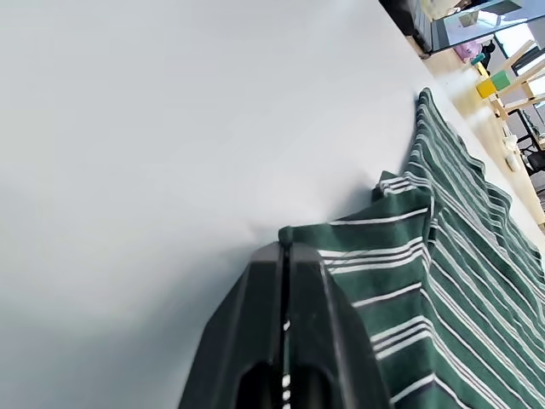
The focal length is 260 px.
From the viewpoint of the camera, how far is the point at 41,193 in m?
0.069

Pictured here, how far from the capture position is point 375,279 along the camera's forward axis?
0.119 metres

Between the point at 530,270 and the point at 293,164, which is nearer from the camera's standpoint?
the point at 293,164

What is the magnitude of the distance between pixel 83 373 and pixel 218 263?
45 millimetres

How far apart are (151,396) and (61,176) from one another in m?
0.065

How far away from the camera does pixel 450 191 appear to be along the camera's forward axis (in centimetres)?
23.9

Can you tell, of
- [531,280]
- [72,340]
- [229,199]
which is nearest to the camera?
[72,340]

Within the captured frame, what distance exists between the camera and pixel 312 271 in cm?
7.4

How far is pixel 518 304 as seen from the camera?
0.811 ft

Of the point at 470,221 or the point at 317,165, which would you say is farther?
the point at 470,221

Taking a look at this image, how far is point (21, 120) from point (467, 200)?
32.8 centimetres

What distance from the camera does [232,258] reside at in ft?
0.314

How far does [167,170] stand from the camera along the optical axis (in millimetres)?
92

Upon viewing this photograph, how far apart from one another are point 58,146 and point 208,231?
50mm

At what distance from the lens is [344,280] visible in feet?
0.366

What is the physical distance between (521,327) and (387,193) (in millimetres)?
215

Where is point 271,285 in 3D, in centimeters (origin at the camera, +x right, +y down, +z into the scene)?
(-0.2, 1.7, 6.9)

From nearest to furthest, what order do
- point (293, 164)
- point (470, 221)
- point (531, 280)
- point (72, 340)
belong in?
1. point (72, 340)
2. point (293, 164)
3. point (470, 221)
4. point (531, 280)

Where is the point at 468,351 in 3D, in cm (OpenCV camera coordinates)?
(11.5, 7.8, 15.5)

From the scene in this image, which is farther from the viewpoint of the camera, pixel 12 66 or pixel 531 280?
pixel 531 280

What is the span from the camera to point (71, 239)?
0.069 meters

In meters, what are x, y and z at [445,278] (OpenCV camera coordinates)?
(0.112, 0.038, 0.173)

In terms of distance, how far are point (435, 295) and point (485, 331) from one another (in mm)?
73
